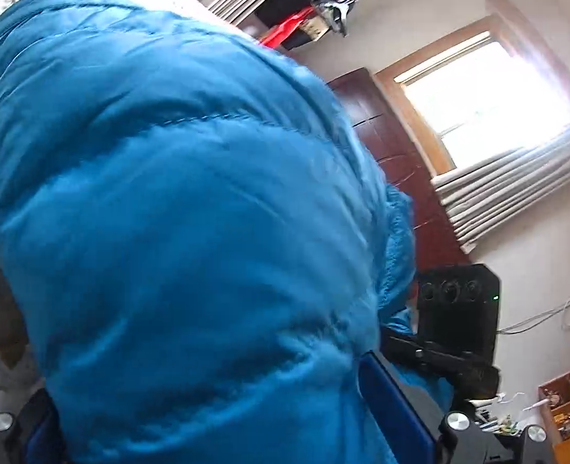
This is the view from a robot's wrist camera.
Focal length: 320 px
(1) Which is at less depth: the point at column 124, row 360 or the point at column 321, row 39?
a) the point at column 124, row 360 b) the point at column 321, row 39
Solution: a)
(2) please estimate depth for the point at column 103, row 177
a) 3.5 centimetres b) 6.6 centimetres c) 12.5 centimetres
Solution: b)
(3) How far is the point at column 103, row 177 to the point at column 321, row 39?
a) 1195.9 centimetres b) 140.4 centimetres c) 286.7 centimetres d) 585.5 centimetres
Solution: c)
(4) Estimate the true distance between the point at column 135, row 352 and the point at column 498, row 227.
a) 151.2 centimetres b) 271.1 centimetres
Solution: b)
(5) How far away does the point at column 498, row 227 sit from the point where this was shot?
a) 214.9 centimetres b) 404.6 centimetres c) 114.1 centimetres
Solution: a)
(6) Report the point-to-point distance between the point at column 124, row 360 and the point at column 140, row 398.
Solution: 0.9 centimetres
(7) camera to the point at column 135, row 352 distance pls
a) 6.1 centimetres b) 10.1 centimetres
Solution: a)
